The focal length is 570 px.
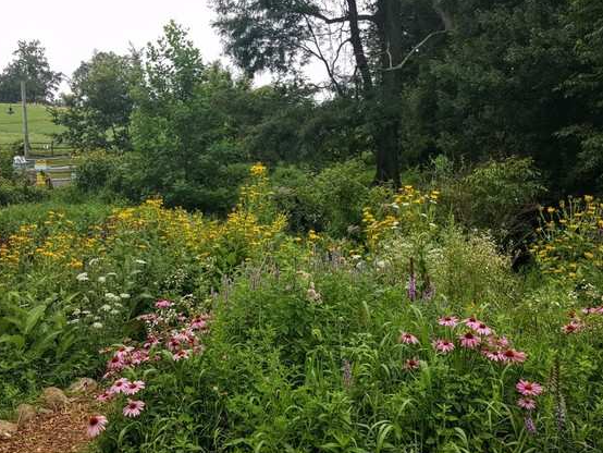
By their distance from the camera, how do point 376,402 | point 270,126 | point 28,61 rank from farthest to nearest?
1. point 28,61
2. point 270,126
3. point 376,402

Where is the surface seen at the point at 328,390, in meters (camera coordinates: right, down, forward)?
(0.12, 0.74, 2.61)

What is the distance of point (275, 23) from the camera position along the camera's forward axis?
1549 centimetres

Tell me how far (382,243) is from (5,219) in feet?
21.4

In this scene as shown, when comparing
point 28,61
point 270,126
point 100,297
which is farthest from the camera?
point 28,61

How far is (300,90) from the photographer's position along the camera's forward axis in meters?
15.7

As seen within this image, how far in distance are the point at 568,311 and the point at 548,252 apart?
2935 mm

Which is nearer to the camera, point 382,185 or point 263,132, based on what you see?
point 382,185

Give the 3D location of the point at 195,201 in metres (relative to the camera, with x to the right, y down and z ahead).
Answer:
(-2.21, -0.51, 11.92)

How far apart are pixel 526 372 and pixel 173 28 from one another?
11.7 metres

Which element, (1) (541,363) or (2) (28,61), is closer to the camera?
(1) (541,363)

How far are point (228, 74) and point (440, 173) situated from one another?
10.7m

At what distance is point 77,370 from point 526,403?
3064 millimetres

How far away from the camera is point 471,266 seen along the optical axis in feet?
14.4

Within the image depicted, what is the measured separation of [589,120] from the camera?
9.65m

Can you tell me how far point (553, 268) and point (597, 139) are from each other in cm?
397

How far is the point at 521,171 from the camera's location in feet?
28.9

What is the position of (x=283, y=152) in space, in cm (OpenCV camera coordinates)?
(-48, -198, 1539)

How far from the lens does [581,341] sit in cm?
282

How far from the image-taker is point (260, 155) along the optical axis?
15.9 metres

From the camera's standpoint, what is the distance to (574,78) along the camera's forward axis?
9247 mm

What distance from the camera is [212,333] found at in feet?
9.94

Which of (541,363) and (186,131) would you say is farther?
(186,131)
